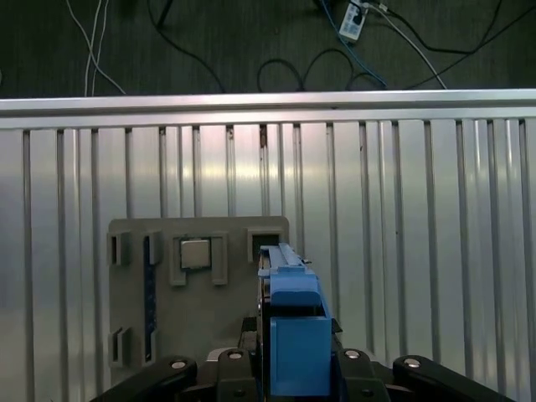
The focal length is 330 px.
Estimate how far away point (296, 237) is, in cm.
39.6
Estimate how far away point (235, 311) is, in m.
0.382
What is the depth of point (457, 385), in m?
0.098
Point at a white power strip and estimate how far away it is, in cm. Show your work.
Pixel: (353, 24)
Endpoints: (344, 16), (363, 23)
Size in the image = √((363 - 344)² + (23 - 16)²) = 20 px
Actual size ≈ 7.6 cm
Depth = focal length · actual size / size in the image = 330 · 7.6 / 20 = 125.4 cm
